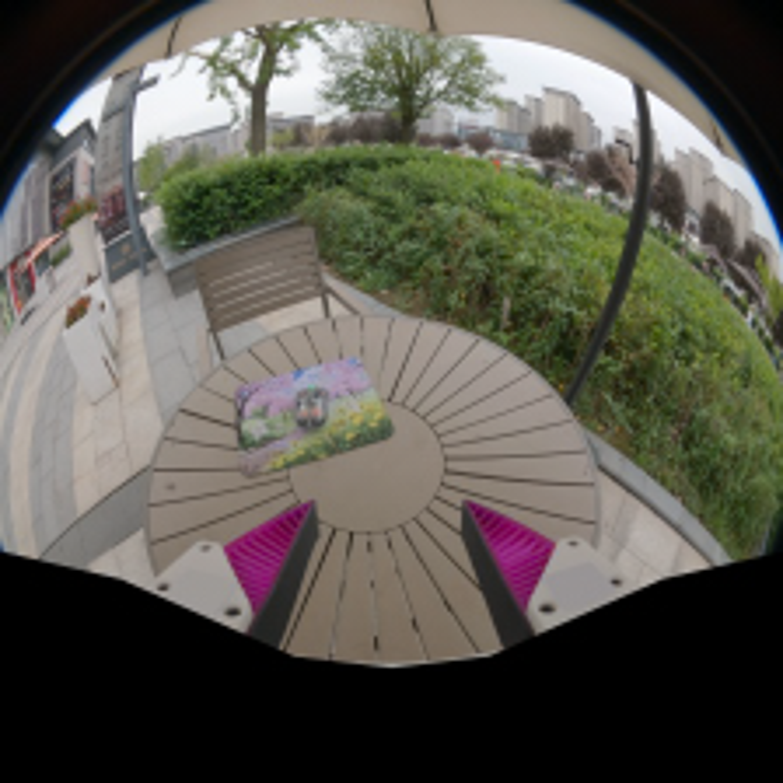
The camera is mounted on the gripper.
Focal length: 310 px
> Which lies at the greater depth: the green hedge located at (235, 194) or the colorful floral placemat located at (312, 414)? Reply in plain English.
Between the green hedge located at (235, 194) and the colorful floral placemat located at (312, 414), the object deeper in the scene is the green hedge.
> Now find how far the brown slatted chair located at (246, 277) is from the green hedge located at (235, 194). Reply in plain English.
Taking depth into account, the green hedge located at (235, 194) and the brown slatted chair located at (246, 277) are 259.9 centimeters apart.
